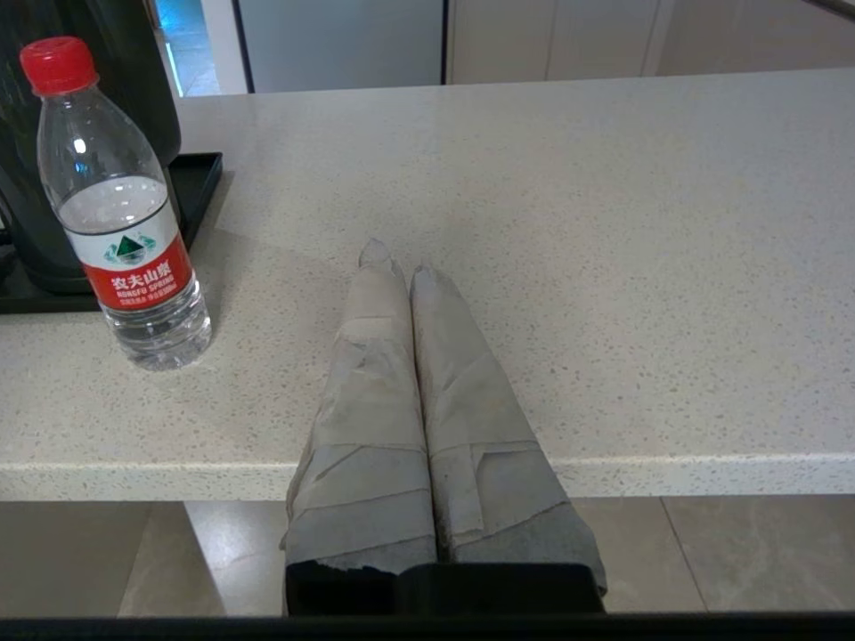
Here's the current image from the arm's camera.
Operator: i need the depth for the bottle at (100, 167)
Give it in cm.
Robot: Roughly 29.5 centimeters
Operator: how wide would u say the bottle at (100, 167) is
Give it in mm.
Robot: Roughly 60 millimeters
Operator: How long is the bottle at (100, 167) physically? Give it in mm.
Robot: Roughly 202 millimeters
